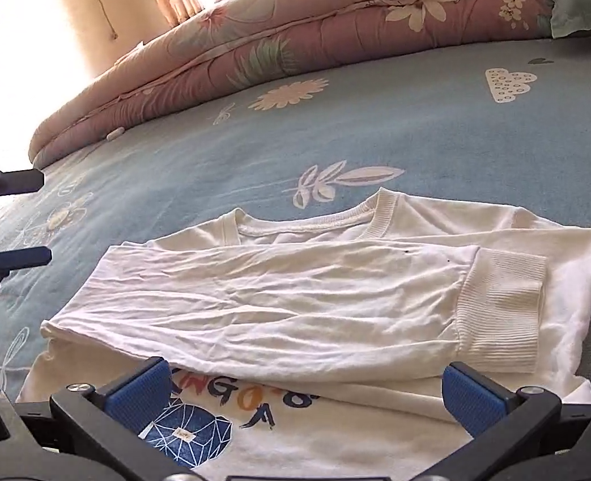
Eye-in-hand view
- Is the bed at (521,131) or is the rolled quilt at (323,17) the farther one from the camera?
- The rolled quilt
- distance from camera to the point at (507,443) (cm)?
- 6.3 centimeters
- What depth would a depth sensor at the camera report for the point at (264,21) (cm)?
- 82.1 centimeters
- What depth does the camera see the point at (106,463) at (cm)?
- 6.3 centimeters
